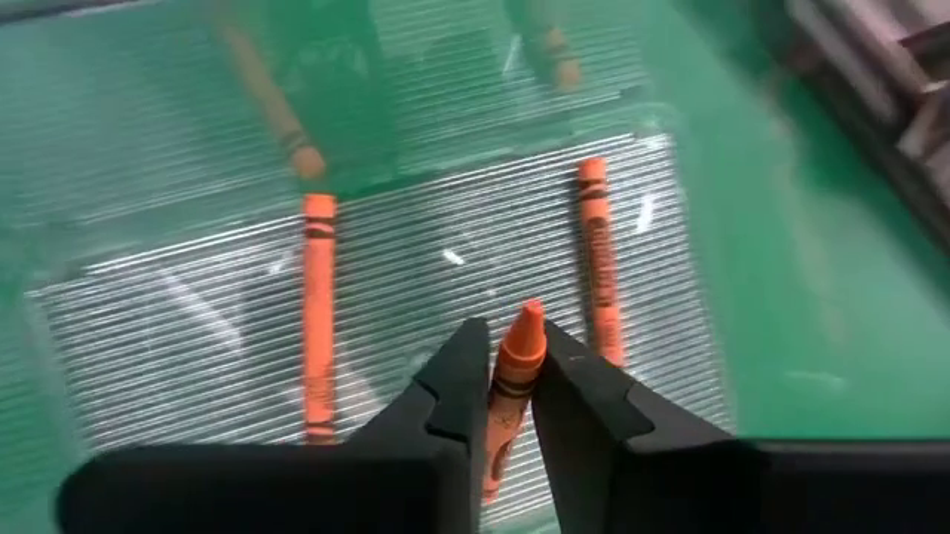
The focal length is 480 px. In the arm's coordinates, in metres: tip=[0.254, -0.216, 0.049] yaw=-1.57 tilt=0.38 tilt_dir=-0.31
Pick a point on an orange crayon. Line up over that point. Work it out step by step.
Orange crayon: pixel (511, 368)
Spot straight below the gripper: (485, 318)
Error right in the picture ≈ -0.006 m (as if seen from straight overhead; perspective puts the point's pixel right of the landing spot)
Error up in the picture ≈ -0.001 m
Picture right, in the arm's axes = (cos(yaw), sin(yaw)) = (cos(-1.57), sin(-1.57)) = (0.001, -1.000)
Picture up, in the arm's axes = (-sin(yaw), cos(yaw)) = (1.000, 0.001)
Move = error right × picture right + error up × picture up = -0.006 × (0.001, -1.000) + (-0.001) × (1.000, 0.001) = (-0.001, 0.006) m
Target = tip + move = (0.254, -0.216) + (-0.001, 0.006) = (0.253, -0.210) m
Distance to move = √((-0.001)² + 0.006²) = 0.006 m
Already lined up (within 0.02 m)? 0.006 < 0.02, so yes
